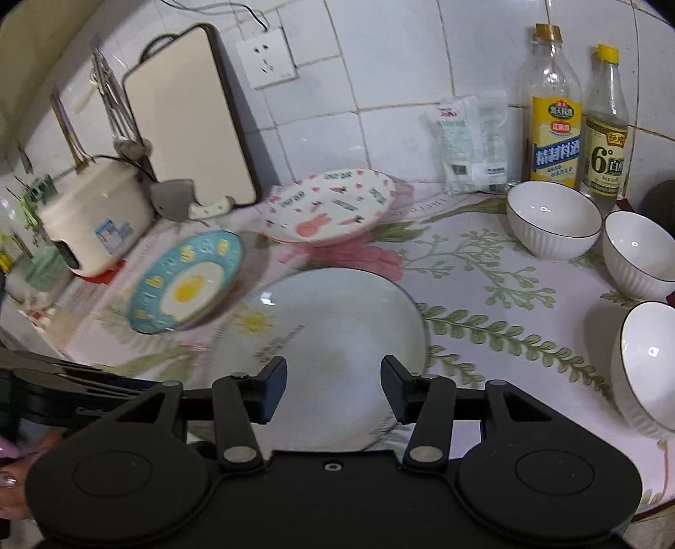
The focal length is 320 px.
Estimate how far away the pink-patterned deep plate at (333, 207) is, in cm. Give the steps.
Real size ≈ 19.5 cm
Edges: (263, 223), (397, 191)
Size in the image = sqrt((397 - 263)^2 + (223 - 191)^2) = 138 px
Depth = focal length * real size / size in the image = 320 * 19.5 / 138 = 45.2 cm
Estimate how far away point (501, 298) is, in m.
0.282
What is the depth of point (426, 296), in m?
0.311
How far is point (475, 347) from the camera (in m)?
0.255
